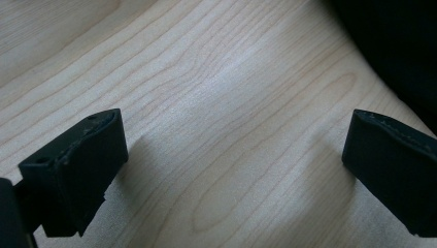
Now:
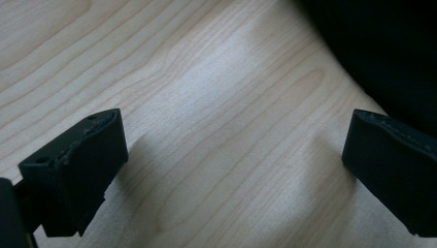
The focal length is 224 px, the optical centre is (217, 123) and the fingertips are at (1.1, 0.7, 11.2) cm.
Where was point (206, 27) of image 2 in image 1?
[236, 27]
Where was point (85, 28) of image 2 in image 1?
[115, 26]
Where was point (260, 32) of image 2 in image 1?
[290, 34]
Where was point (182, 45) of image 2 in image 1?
[213, 46]
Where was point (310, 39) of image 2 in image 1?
[341, 43]
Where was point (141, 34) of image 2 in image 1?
[172, 33]
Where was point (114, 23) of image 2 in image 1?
[145, 21]
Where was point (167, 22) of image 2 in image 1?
[197, 21]
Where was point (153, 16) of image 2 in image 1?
[182, 15]
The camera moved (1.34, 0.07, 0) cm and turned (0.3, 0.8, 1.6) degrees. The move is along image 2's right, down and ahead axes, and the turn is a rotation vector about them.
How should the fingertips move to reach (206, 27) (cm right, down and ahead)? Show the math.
In image 1: (236, 27)
Lens distortion: small
Without the rotation = (236, 27) rotated by (-0.3, -0.8, -1.6) degrees = (230, 28)
Shift in x = 230 − 206 = 24 px
Pixels from centre = 230 − 217 = 13 px
Depth = (focal length × move right − pixels from centre × move ahead) ÷ shift = (224 × 1.34 − 13 × 0) ÷ 24 = (300.16 − 0) ÷ 24 = 300.16 ÷ 24 = 12.5 cm
Right of the camera = (x − centre x) × depth ÷ focal length = (206 − 217) × 12.5 ÷ 224 = -0.6 cm
Down from the camera = (y − centre y) × depth ÷ focal length = (27 − 123) × 12.5 ÷ 224 = -5.4 cm
From the fingertips = (right, down, depth) − fingertips = (-0.6, -5.4, 12.5) − (1.1, 0.7, 11.2) = (-1.7, -6.1, 1.3) cm
Between the fingers? no
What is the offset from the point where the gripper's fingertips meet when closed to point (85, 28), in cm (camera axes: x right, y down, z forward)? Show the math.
In image 1: (115, 26)
Lens distortion: small
Without the rotation = (115, 26) rotated by (-0.3, -0.8, -1.6) degrees = (109, 30)
Shift in x = 109 − 85 = 24 px
Pixels from centre = 109 − 217 = -108 px
Depth = (focal length × move right − pixels from centre × move ahead) ÷ shift = (224 × 1.34 − (-108) × 0) ÷ 24 = (300.16 − 0) ÷ 24 = 300.16 ÷ 24 = 12.5 cm
Right of the camera ≈ -7.5 cm
Down from the camera ≈ -5.4 cm
From the fingertips = (right, down, depth) − fingertips = (-7.5, -5.4, 12.5) − (1.1, 0.7, 11.2) = (-8.6, -6.1, 1.3) cm
Between the fingers? no
